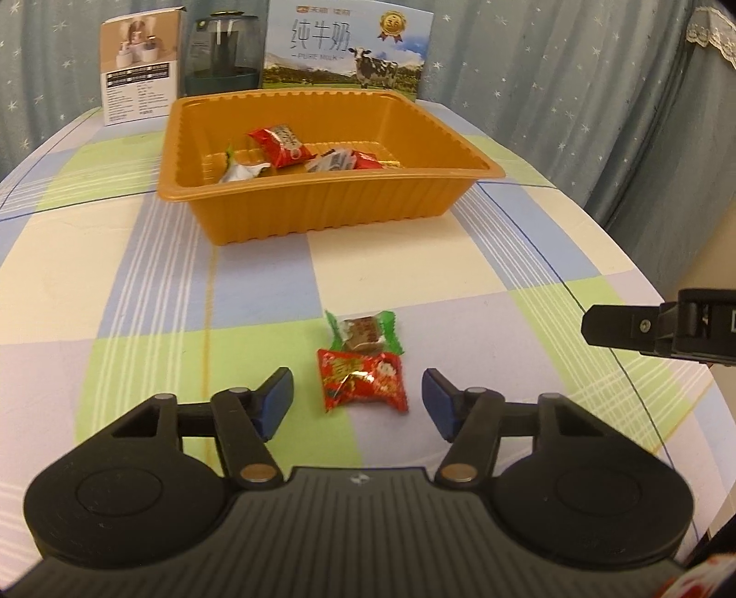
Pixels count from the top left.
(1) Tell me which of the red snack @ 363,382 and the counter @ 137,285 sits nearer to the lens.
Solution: Weighing the red snack @ 363,382 against the counter @ 137,285 for camera distance, the nearer is the red snack.
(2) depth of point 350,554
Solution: Point 350,554 is at a depth of 41 mm.
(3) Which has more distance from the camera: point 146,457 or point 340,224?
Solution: Between point 146,457 and point 340,224, the one that lies farther from the camera is point 340,224.
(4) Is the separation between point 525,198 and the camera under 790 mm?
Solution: Yes.
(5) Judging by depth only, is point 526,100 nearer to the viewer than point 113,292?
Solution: No.
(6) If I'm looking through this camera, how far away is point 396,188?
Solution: Along the camera's viewing axis, point 396,188 is 249 mm out.
